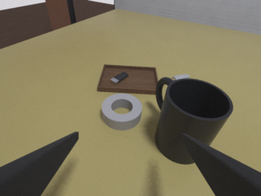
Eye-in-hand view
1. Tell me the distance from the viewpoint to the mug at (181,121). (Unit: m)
0.151
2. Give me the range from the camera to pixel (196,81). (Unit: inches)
7.4
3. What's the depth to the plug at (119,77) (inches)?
12.0
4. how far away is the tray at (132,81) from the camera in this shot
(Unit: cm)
31.1
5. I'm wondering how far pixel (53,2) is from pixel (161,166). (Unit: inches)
63.6
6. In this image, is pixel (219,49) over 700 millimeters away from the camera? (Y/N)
N
